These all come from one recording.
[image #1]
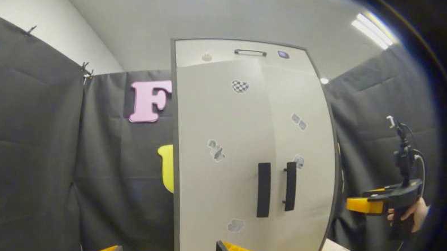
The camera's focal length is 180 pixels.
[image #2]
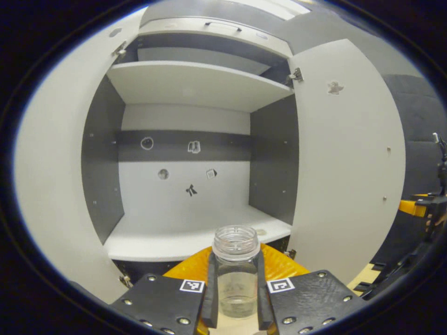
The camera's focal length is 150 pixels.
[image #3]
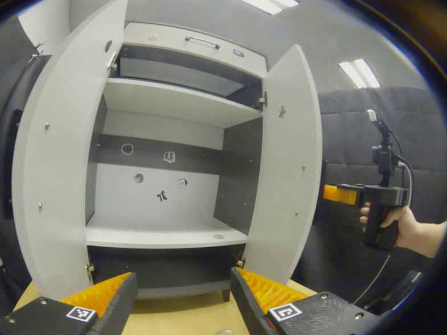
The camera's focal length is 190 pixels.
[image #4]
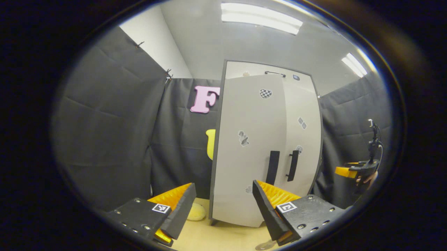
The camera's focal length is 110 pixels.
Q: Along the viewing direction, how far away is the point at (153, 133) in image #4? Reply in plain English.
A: Looking through the camera, the point at (153, 133) in image #4 is about 93.1 cm away.
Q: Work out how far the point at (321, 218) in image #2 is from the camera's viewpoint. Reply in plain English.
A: The distance from the camera to the point at (321, 218) in image #2 is 26.9 cm.
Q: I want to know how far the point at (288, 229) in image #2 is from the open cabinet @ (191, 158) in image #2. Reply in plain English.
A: Going straight from the point at (288, 229) in image #2 to the open cabinet @ (191, 158) in image #2 covers 42.2 cm.
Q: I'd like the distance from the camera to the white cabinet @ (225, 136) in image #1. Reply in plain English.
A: Relative to the camera, the white cabinet @ (225, 136) in image #1 sits at a depth of 47.5 cm.
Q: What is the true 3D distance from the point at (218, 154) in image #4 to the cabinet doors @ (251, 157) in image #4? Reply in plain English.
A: The real-world distance between the point at (218, 154) in image #4 and the cabinet doors @ (251, 157) in image #4 is approximately 14.0 cm.
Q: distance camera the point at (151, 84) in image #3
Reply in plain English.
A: Along the camera's viewing axis, the point at (151, 84) in image #3 is 43.8 cm out.
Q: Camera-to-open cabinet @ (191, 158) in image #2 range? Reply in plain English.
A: From the lens, the open cabinet @ (191, 158) in image #2 is about 53.4 cm away.
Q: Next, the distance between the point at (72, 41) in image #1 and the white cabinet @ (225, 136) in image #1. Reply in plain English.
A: The direct distance between the point at (72, 41) in image #1 and the white cabinet @ (225, 136) in image #1 works out to 196.9 cm.
